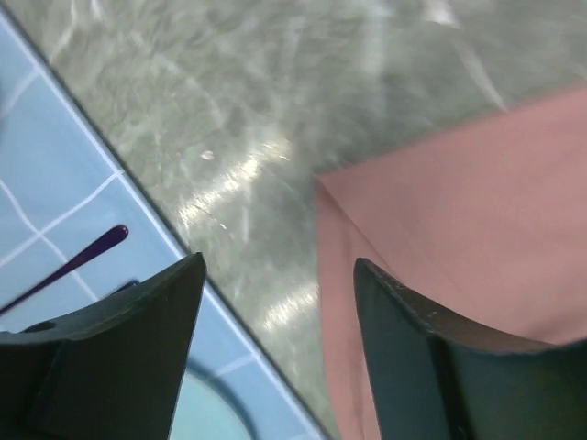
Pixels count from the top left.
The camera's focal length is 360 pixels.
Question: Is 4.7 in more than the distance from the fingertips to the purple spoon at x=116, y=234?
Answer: No.

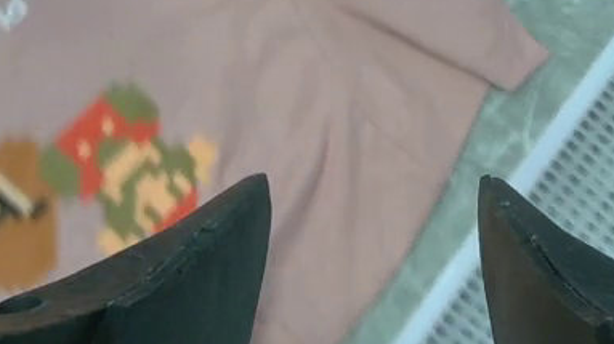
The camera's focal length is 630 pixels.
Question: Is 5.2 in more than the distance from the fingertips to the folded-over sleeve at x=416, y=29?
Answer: No.

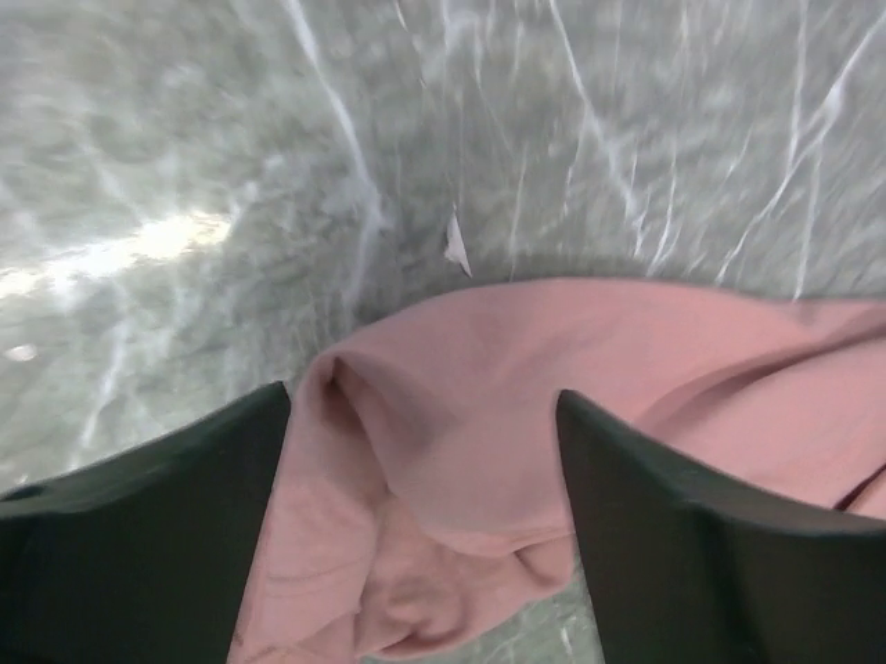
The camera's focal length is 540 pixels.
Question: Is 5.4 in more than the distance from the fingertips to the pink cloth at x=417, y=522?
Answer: Yes.

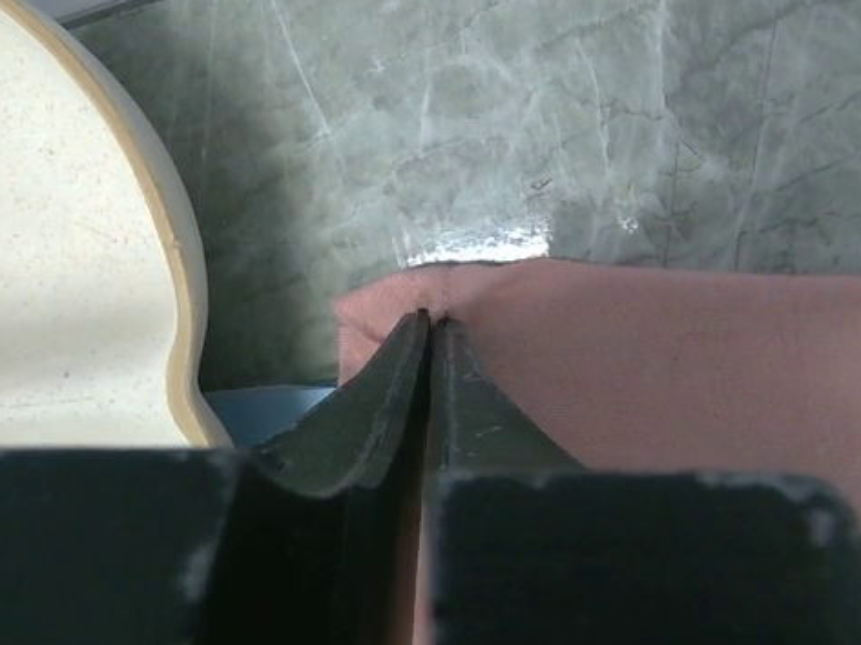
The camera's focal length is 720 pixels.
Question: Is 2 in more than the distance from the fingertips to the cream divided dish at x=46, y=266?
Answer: No.

